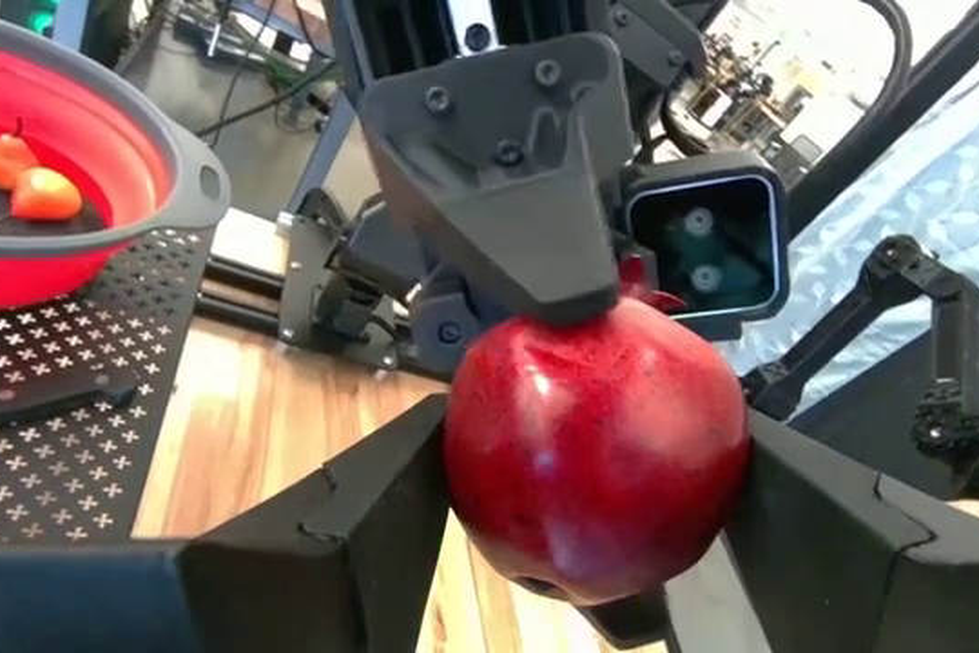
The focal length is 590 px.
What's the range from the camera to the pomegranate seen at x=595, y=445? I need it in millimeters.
The pomegranate seen at x=595, y=445 sits 79 millimeters from the camera.
